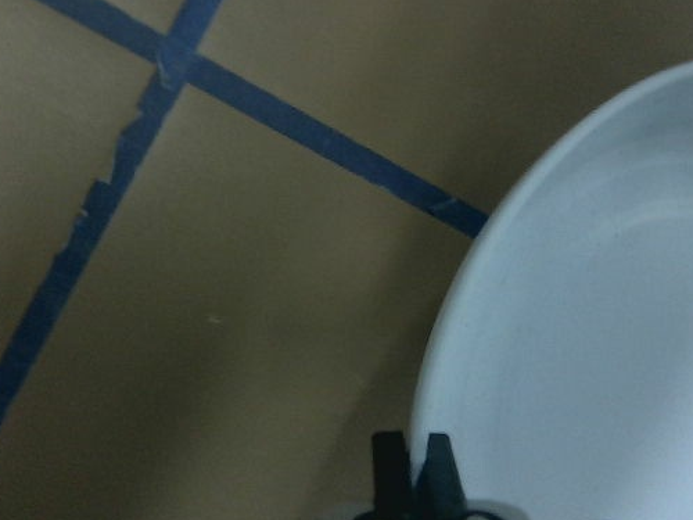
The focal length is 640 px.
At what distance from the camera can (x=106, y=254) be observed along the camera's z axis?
8.32 inches

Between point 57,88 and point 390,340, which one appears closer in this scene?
point 57,88

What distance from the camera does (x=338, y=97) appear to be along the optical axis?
0.211 meters

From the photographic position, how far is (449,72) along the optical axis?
21.6cm

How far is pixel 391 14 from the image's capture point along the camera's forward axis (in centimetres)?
20.8

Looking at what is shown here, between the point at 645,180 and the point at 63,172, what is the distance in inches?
7.21

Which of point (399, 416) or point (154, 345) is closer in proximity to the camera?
point (154, 345)

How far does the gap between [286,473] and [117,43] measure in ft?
0.527

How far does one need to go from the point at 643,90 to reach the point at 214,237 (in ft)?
0.459

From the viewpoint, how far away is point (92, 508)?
232 millimetres

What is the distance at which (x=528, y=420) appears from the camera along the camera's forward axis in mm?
213

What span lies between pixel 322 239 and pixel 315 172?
23mm

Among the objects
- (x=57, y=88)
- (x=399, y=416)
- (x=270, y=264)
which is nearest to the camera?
(x=57, y=88)

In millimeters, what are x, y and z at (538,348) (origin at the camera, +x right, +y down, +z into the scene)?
(63, 29, 210)

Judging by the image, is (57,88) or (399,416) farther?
(399,416)

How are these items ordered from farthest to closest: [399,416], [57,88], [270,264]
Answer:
1. [399,416]
2. [270,264]
3. [57,88]

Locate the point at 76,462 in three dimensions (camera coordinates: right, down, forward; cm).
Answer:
(-9.3, 7.0, 22.7)

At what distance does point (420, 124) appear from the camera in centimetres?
21.8

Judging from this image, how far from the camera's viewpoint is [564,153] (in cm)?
17.7

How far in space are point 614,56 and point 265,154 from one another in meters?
0.128

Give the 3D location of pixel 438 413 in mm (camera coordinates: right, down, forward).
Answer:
(28, 47, 196)

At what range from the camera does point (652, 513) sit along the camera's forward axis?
0.222 meters

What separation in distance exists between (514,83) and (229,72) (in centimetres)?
9.7
